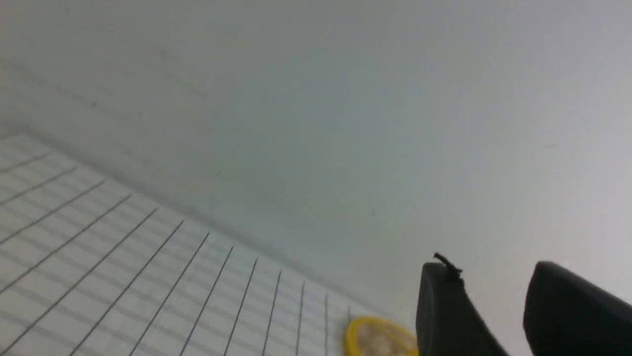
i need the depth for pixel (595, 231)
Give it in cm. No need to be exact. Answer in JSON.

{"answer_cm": 56}

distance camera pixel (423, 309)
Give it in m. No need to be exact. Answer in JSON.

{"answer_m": 0.11}

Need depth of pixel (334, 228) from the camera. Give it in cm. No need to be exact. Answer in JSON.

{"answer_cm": 55}

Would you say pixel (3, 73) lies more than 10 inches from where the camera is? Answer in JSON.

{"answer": true}

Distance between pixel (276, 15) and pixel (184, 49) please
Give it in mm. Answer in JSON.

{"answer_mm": 100}

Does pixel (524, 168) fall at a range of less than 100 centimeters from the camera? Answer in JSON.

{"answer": true}

